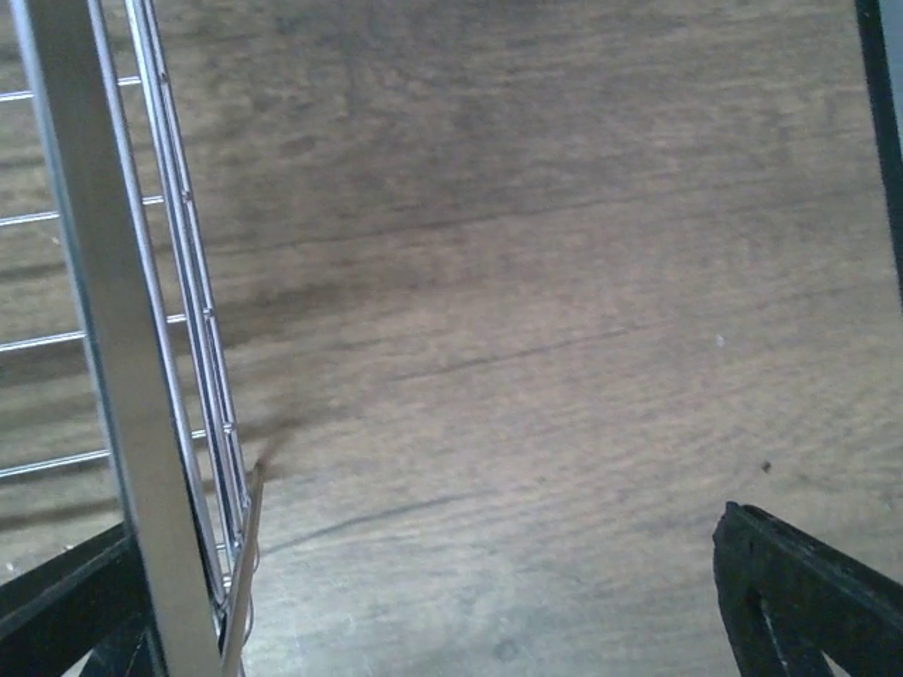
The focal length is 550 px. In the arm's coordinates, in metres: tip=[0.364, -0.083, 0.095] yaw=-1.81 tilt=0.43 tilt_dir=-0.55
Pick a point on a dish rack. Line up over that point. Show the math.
Dish rack: pixel (184, 549)
Where the gripper would land: (423, 440)
Offset right in the image ≈ -0.037 m
Offset up in the image ≈ 0.011 m (measured parallel to the ground, though from here the point appears below the landing spot)
Image right, in the arm's axes = (cos(yaw), sin(yaw)) = (cos(-1.81), sin(-1.81)) = (-0.237, -0.972)
Image up, in the arm's axes = (-sin(yaw), cos(yaw)) = (0.972, -0.237)
Move = offset right × image right + offset up × image up = -0.037 × (-0.237, -0.972) + 0.011 × (0.972, -0.237) = (0.019, 0.033) m
Goal = tip + move = (0.364, -0.083) + (0.019, 0.033) = (0.383, -0.050) m
Distance to move = √(0.019² + 0.033²) = 0.038 m
Lined up before moving (within 0.02 m)? 0.038 ≥ 0.02, so no
